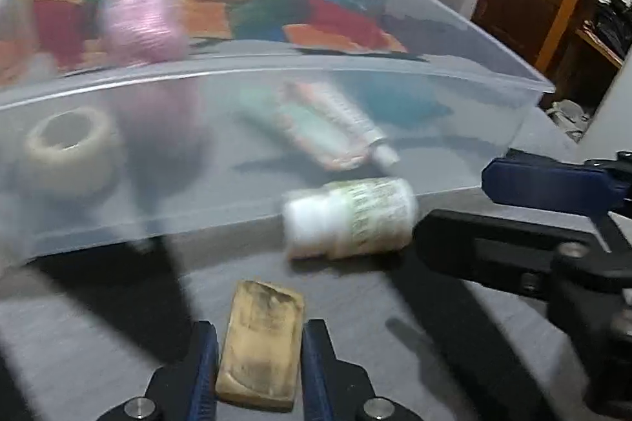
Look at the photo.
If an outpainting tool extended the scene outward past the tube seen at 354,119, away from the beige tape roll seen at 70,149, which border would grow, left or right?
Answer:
Right
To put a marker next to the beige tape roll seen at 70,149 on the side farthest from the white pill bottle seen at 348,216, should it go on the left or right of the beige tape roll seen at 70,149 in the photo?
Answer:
Left
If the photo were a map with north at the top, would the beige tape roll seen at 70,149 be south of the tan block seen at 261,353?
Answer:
No
